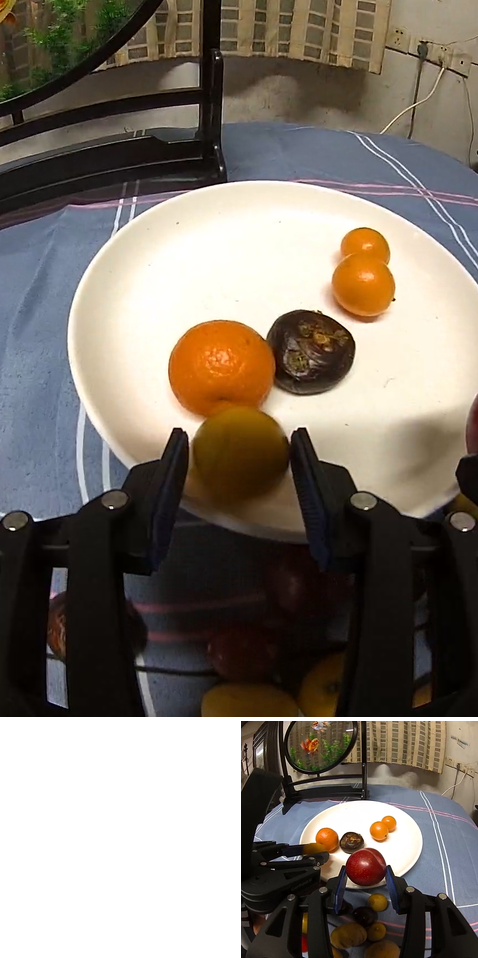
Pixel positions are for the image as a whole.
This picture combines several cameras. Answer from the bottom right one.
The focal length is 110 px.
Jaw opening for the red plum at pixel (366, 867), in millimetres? Just about 39 millimetres.
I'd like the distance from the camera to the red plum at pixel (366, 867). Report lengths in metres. About 0.097 metres.
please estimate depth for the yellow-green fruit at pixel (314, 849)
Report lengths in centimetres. I'd say 17.3 centimetres.
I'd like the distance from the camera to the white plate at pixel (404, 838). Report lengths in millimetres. Maybe 233 millimetres.
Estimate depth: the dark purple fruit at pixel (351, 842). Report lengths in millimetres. Maybe 202 millimetres.
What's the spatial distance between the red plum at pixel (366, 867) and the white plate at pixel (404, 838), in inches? ~6.4 inches
